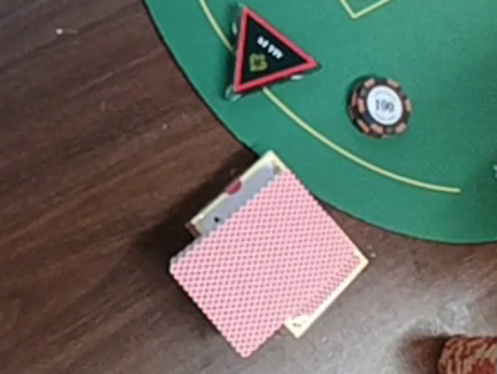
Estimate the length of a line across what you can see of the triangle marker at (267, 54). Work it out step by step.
Actual span ≈ 5.2 cm
Edges: (234, 51), (312, 59)
Span in the image = sqrt((312 - 234)^2 + (59 - 51)^2) = 78 px
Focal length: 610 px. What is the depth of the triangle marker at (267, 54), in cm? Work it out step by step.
Depth = focal length * actual span / span in the image = 610 * 5.2 / 78 = 40.7 cm
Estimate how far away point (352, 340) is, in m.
0.353
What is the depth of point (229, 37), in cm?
39.5
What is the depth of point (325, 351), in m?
0.349
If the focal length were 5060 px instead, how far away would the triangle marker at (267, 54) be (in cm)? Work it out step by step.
Depth = focal length * actual span / span in the image = 5060 * 5.2 / 78 = 337.3 cm
